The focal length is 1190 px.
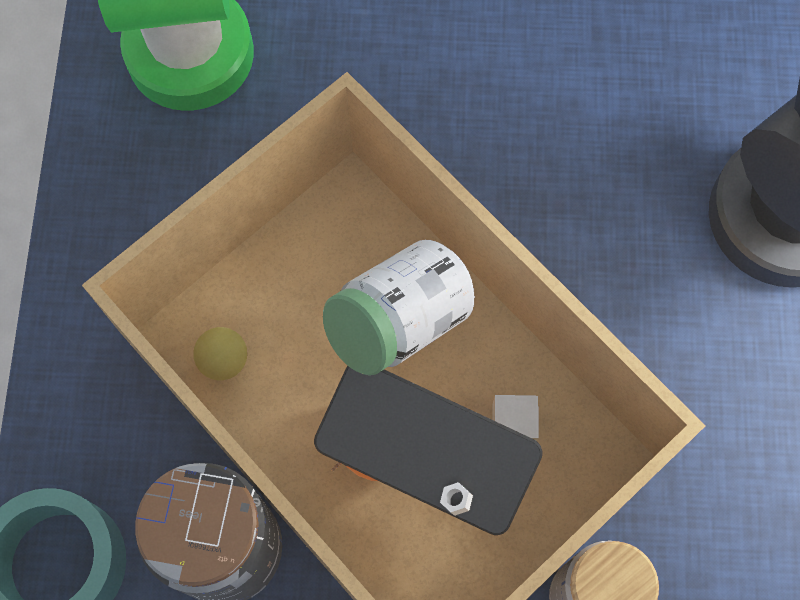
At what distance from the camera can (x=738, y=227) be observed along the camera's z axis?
0.972m

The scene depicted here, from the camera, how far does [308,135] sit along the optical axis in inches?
36.93

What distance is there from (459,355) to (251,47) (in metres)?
0.331

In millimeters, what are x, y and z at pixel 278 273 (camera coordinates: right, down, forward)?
(-102, -22, 997)

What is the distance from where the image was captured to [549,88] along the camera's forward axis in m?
1.052

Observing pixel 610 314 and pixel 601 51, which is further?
pixel 601 51

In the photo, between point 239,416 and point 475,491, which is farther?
point 239,416

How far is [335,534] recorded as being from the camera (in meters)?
0.928

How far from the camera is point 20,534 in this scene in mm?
925

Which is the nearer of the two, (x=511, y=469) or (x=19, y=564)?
(x=511, y=469)

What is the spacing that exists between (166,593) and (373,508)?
0.172 m

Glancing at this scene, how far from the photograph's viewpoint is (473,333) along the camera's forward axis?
97.9cm

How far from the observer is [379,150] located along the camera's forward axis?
96.6 cm

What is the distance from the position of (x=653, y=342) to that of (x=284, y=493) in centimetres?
32.5

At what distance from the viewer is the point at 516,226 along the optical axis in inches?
39.81

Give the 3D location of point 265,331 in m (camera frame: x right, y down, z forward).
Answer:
(-0.111, 0.026, 0.981)

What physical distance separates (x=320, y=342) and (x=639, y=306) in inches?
10.49
